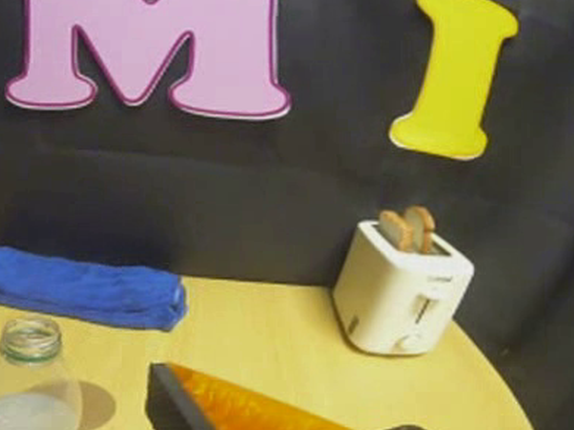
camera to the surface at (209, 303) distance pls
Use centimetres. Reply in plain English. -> Somewhere near 61.2 centimeters.
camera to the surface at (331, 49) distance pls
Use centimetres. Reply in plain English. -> Somewhere near 56.0 centimeters.
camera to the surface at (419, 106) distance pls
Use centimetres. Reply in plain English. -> Somewhere near 61.0 centimeters.
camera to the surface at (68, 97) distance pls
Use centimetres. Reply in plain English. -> Somewhere near 50.4 centimeters.
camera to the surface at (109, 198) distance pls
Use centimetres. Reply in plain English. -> Somewhere near 57.7 centimeters.
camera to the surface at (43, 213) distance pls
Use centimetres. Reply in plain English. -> Somewhere near 56.6 centimeters.
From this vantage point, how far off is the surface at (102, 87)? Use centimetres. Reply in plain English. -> Close to 51.0 centimeters.
